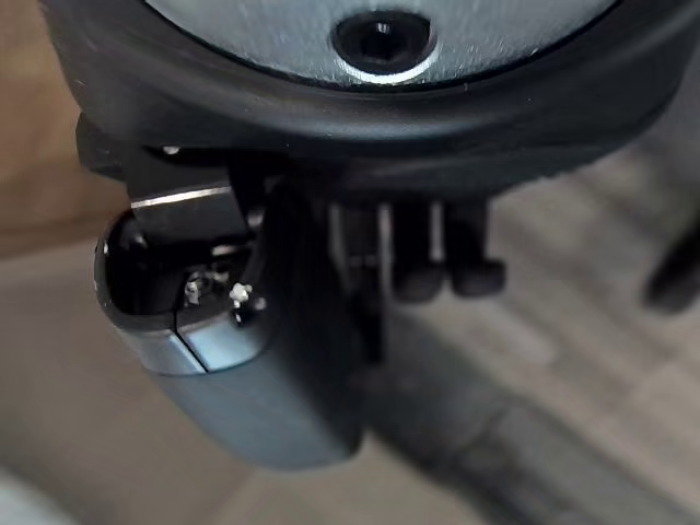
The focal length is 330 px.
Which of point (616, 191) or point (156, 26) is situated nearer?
point (156, 26)

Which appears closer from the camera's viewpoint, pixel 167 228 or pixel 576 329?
pixel 167 228

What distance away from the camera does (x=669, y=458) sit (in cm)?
58.5

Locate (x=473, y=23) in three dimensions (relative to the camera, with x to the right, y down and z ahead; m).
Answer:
(0.015, -0.032, 0.043)

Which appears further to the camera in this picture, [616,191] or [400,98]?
[616,191]

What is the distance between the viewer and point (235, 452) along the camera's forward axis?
0.257ft

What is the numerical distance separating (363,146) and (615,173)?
1.813 feet

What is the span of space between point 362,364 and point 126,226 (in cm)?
6.7

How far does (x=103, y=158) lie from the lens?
62 millimetres

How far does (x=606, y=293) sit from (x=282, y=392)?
608 mm

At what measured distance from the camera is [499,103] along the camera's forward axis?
1.88 inches

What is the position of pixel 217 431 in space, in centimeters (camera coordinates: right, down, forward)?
(-3.1, 3.6, 7.2)

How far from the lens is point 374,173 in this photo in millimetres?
64

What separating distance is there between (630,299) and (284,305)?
63.2cm

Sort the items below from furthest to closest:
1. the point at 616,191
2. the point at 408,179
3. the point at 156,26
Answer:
the point at 616,191 > the point at 408,179 > the point at 156,26

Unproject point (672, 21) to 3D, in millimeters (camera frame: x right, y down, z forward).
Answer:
(45, -36, 46)

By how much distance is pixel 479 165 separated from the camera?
6.2cm

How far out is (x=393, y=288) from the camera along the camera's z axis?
127 mm

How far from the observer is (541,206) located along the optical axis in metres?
0.49

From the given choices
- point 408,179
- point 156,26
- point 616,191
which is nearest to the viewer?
point 156,26

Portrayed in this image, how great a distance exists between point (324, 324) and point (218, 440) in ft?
0.12

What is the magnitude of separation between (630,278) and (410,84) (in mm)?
615

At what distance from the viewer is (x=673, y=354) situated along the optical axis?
528 mm
